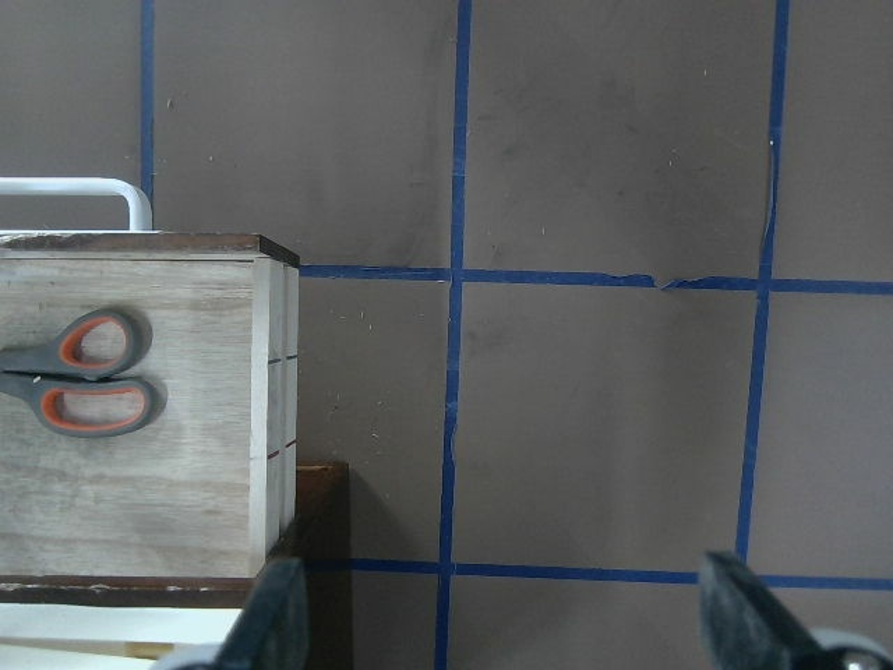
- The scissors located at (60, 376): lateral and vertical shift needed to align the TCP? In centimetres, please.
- 25.0 cm left, then 1.0 cm up
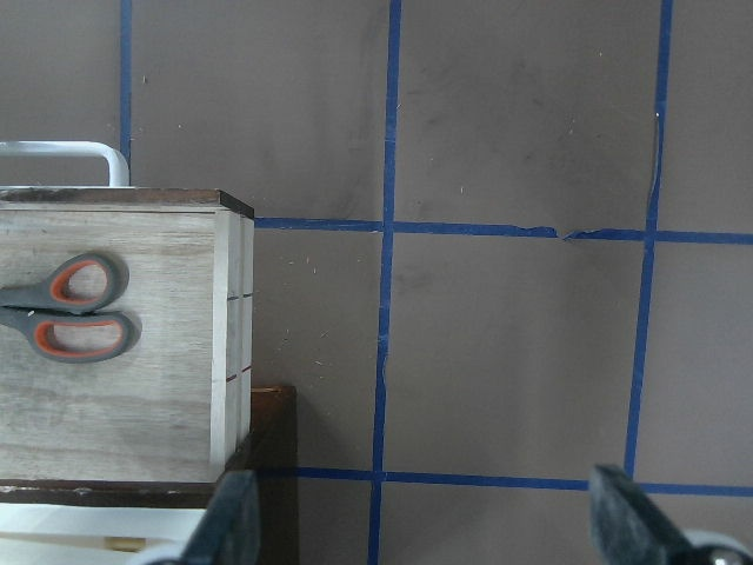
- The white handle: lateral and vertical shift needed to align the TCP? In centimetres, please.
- 26.7 cm left, then 12.9 cm up
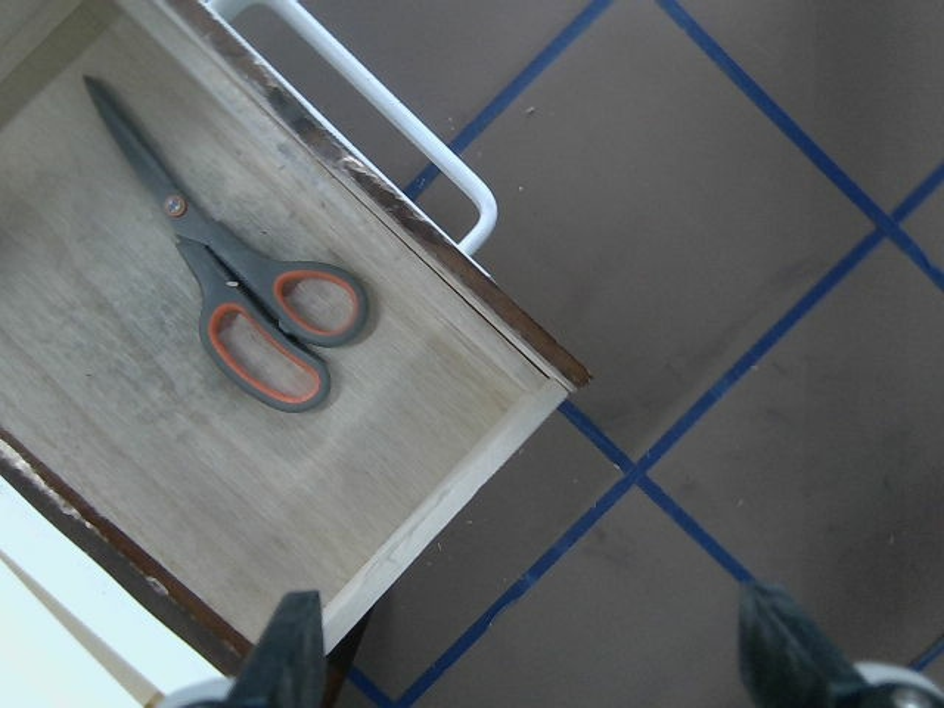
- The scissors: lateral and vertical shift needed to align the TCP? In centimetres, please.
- 11.5 cm left, then 6.4 cm up
